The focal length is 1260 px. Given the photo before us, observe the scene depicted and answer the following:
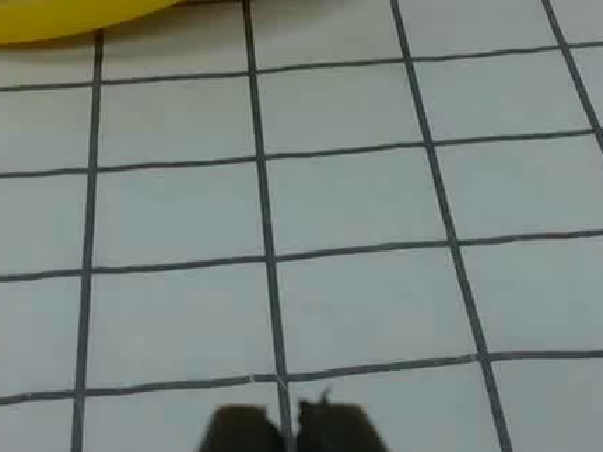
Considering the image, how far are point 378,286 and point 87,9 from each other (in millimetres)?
127

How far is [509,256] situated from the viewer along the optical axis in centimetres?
31.9

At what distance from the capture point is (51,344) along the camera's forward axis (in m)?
0.299

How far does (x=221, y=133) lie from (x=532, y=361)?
0.363 ft

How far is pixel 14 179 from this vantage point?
34.0 cm

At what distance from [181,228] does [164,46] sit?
0.079m

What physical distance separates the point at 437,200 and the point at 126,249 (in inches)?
3.23

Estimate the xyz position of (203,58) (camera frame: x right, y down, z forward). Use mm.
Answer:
(-29, -51, 377)

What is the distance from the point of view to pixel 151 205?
1.091 feet

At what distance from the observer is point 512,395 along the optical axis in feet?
0.946

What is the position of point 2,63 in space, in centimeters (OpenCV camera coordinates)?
(-9.0, -4.9, 37.6)

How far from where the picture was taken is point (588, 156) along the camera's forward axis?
34.5 cm

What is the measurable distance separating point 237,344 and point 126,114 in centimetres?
9.1

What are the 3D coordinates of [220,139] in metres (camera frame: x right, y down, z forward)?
(-0.023, -0.024, 0.350)

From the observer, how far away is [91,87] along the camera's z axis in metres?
0.368

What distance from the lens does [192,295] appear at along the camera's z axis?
30.9 cm

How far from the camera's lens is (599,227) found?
326mm

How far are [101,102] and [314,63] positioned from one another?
0.210 ft
